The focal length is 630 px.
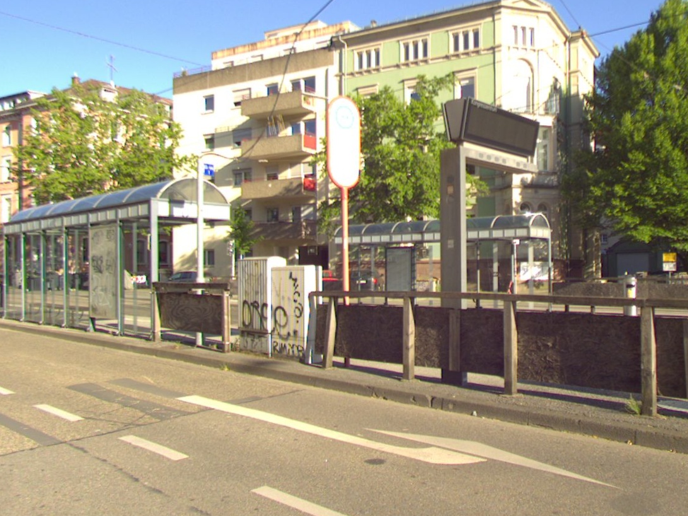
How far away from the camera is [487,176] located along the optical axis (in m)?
35.3

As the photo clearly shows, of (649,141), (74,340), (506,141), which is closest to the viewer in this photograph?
(506,141)

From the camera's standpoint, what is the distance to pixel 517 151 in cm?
786

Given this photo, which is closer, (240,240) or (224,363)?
(224,363)

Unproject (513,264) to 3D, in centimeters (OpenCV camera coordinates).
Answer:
(544, 22, 1972)

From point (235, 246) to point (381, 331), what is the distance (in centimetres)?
3265

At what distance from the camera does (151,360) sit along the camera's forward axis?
10.4 meters

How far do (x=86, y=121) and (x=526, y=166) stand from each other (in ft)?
151

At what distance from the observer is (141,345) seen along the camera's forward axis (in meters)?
11.7

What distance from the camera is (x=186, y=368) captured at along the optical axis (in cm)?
960

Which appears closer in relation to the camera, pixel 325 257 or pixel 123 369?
pixel 123 369

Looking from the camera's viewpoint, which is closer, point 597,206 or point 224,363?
point 224,363

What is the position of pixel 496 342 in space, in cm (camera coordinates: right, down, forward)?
(161, 86, 650)

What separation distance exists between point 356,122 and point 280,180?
116 ft

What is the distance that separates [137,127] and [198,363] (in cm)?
3846

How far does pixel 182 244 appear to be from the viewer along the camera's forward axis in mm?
48736

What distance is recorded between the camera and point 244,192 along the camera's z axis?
43350 mm

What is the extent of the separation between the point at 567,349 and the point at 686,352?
1121 millimetres

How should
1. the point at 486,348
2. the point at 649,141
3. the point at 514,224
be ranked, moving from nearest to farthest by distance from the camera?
the point at 486,348 → the point at 514,224 → the point at 649,141

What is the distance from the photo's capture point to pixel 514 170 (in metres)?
8.10

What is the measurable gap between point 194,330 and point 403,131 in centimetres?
2202

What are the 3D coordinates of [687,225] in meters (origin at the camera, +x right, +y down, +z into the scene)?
(16.71, -1.54, 29.09)

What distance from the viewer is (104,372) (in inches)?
369
